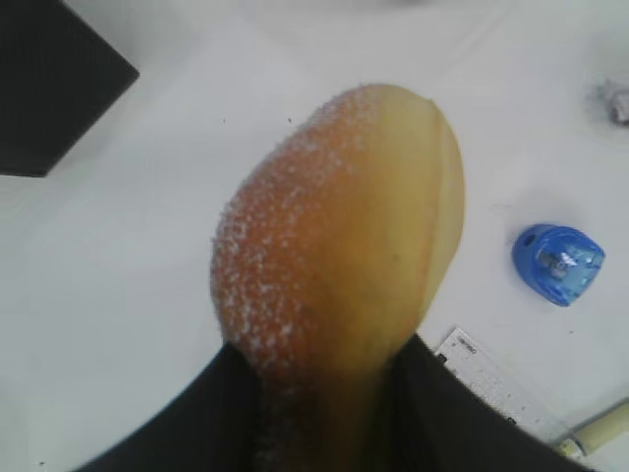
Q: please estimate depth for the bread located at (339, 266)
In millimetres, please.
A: 87 mm
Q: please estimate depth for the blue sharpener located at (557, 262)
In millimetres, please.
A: 241 mm
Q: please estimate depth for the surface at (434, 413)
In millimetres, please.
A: 76 mm
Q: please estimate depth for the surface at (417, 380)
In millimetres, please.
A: 86 mm
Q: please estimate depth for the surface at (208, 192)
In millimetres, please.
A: 244 mm
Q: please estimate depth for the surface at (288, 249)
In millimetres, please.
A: 87 mm
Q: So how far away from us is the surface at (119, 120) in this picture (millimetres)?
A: 238 mm
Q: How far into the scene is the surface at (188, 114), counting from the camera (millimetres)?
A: 241 mm
